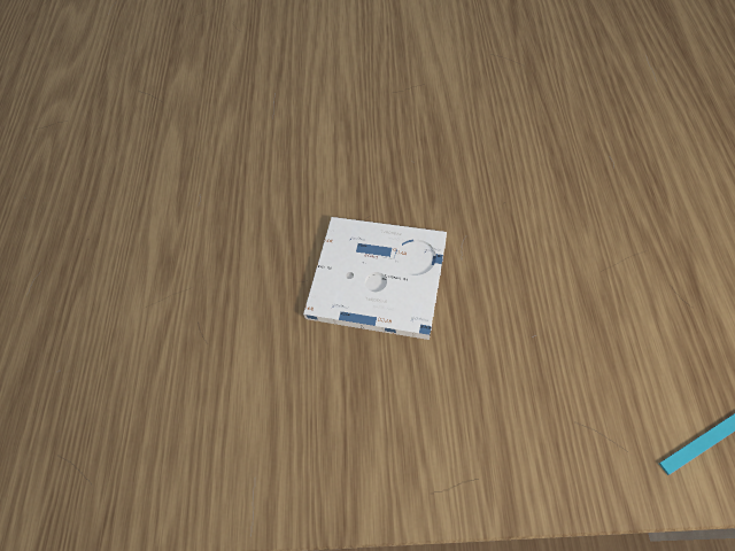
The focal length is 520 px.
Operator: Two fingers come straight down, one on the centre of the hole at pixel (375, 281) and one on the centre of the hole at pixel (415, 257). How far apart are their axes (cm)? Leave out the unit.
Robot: 4.0
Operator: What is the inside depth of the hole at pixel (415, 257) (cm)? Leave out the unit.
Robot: 0.4
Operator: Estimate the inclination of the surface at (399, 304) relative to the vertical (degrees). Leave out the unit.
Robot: 90
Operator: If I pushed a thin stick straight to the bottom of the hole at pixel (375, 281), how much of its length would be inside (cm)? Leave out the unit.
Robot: 0.5
